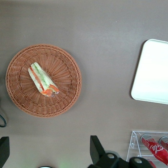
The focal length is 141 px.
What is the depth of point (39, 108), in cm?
58.1
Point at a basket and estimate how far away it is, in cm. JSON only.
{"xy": [22, 59], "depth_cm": 55.2}
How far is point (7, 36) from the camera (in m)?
0.560
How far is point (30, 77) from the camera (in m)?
0.574
